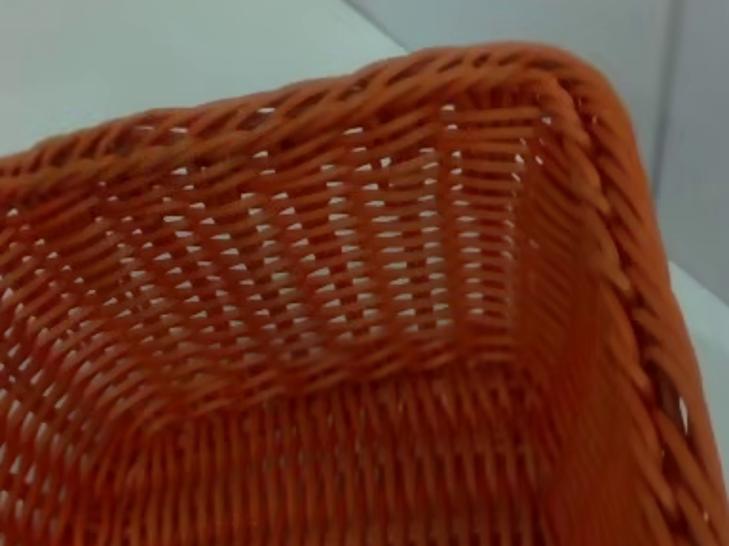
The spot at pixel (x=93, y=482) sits 0.369 meters from the camera.
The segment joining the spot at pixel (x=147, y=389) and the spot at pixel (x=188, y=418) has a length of 0.017 meters.
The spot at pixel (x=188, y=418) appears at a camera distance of 0.386 meters.
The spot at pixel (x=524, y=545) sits 0.331 meters from the camera.
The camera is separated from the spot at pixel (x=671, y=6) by 0.344 meters.
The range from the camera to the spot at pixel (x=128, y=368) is 0.373 meters.
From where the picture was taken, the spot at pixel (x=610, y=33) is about 0.374 meters away.
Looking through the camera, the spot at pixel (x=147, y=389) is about 0.380 meters away.
